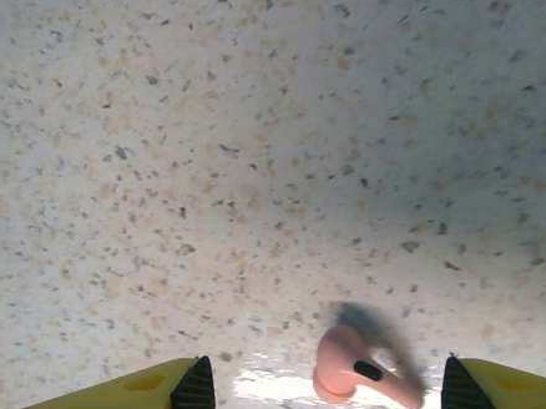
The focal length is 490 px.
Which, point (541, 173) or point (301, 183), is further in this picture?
point (301, 183)

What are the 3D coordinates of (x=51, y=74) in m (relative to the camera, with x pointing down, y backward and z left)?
(-0.044, -0.173, 0.075)

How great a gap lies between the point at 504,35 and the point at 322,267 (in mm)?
77

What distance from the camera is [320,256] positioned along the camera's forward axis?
5.52 inches

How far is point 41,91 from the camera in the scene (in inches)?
6.91

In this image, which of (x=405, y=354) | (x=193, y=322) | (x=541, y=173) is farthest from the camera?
(x=193, y=322)

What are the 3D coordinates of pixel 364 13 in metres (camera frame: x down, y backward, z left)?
(-0.050, -0.125, -0.024)

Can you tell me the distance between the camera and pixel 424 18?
4.70 inches

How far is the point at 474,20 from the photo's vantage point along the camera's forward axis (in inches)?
4.50

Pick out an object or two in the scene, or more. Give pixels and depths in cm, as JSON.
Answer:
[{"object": "pink earbud", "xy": [349, 369], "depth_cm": 13.1}]

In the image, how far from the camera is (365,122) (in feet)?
0.424

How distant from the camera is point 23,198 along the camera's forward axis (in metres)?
0.187

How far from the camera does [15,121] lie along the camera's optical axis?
0.183 m

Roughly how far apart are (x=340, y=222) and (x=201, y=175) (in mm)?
46

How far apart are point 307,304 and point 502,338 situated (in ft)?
0.179

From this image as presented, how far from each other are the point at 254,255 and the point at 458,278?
0.059m

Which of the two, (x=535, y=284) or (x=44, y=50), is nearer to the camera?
(x=535, y=284)

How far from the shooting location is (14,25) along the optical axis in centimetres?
17.7
